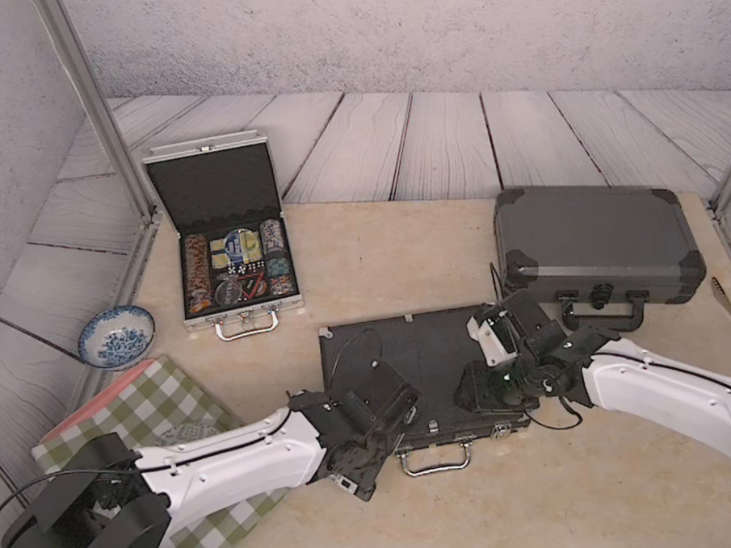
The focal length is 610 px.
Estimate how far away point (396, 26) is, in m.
0.98
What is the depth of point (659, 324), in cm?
104.6
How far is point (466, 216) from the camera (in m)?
1.22
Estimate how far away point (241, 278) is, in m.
1.10
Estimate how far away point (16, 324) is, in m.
0.86
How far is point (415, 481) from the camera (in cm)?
87.4
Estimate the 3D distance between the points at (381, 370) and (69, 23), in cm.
75.6
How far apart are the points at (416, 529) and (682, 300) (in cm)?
59.0
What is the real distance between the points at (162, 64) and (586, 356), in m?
0.84
